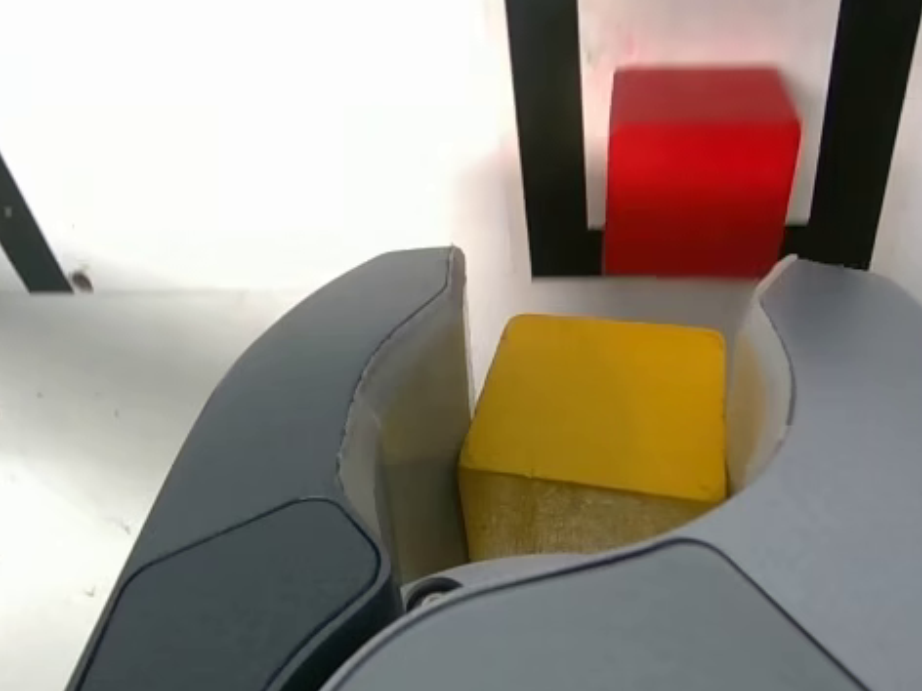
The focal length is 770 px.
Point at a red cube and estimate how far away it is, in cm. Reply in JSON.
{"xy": [700, 139], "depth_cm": 16.4}
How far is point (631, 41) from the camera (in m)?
0.192
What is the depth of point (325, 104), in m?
0.217
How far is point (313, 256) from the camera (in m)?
0.250
